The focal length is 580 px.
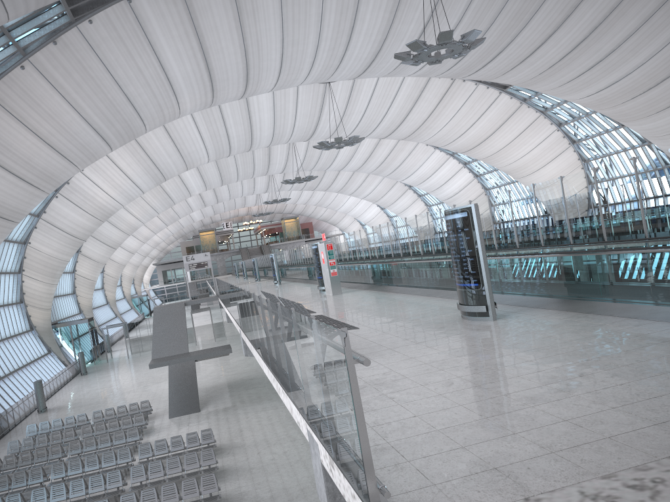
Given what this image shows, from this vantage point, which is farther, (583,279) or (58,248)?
(58,248)

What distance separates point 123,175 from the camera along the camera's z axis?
44.6 meters

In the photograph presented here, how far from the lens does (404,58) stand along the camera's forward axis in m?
25.3

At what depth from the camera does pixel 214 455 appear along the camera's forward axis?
18514 mm

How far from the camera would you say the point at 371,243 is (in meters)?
24.0

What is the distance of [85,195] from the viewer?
4372 centimetres

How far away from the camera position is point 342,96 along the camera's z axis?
46534mm

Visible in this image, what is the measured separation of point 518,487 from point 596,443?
0.79 meters

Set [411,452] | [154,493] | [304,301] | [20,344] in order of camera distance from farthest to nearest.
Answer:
[20,344]
[304,301]
[154,493]
[411,452]

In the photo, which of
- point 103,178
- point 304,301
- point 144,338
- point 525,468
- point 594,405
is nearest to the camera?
point 525,468

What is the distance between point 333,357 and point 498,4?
3114cm

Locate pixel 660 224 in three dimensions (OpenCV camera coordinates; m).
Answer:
(5.04, -0.41, 9.01)

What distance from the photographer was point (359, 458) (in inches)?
134

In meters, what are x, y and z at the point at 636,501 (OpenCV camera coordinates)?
(1.55, 1.29, 2.98)

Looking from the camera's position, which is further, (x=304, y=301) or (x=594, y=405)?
(x=304, y=301)

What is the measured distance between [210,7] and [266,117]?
20.7 metres

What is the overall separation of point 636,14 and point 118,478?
33603 millimetres

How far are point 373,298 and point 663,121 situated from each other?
31926 millimetres

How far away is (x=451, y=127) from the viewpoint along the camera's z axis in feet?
172

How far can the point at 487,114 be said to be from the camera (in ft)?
166

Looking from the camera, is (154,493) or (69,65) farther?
(69,65)

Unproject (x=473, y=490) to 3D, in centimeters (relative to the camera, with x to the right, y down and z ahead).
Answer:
(81, 140, 340)

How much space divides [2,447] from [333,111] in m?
33.3
